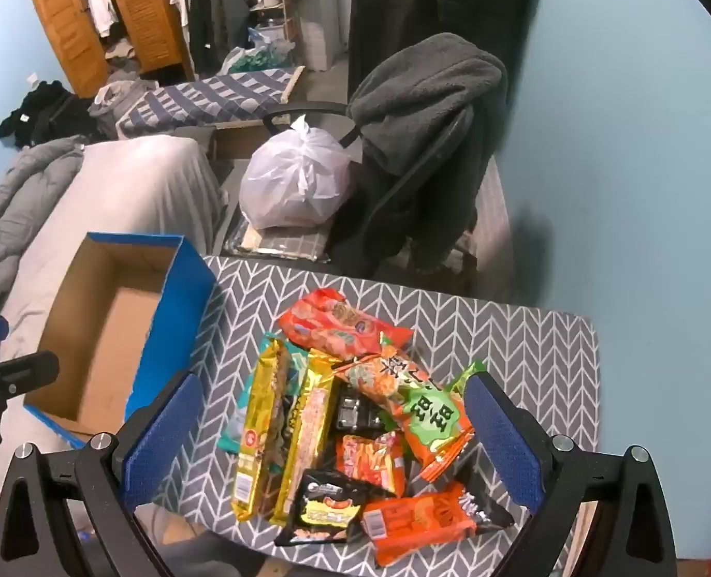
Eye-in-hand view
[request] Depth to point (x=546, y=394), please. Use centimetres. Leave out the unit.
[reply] 36.4
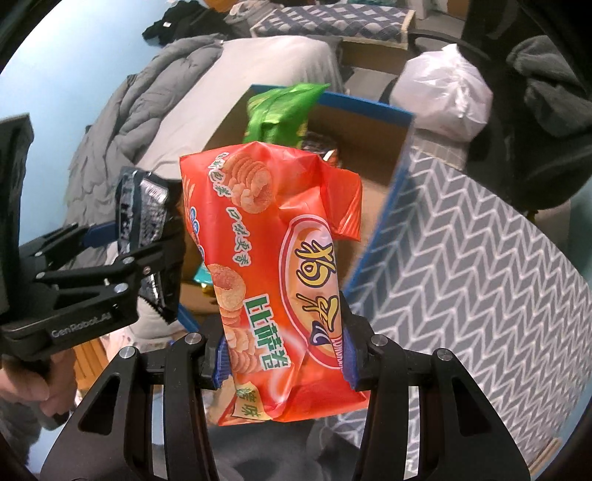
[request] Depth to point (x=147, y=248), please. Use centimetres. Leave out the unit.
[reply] 12.3
